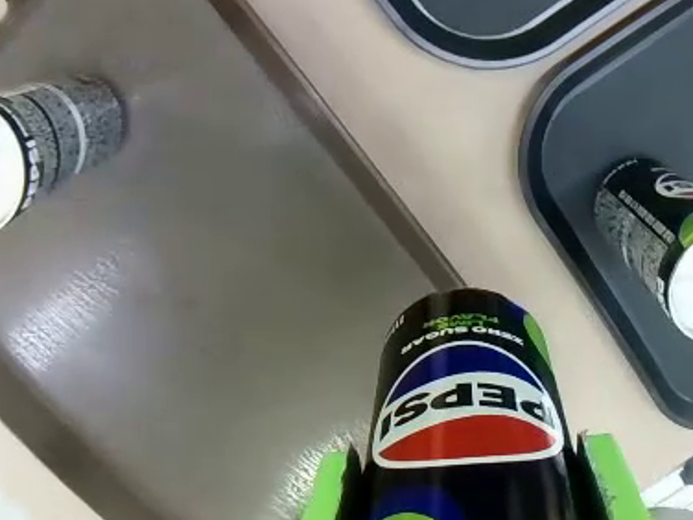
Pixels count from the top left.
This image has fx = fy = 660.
The spot at 244,238 lies at roughly 35.6cm from the camera.
The spot at 622,48 lies at roughly 31.1cm from the camera.
The spot at 257,491 lies at roughly 42.0cm from the camera.
The spot at 292,96 lies at roughly 32.7cm from the camera.
The spot at 660,102 lies at roughly 32.0cm from the camera.
The spot at 599,345 lies at roughly 37.6cm from the camera.
From where the picture was taken, the spot at 317,290 is about 36.6cm away.
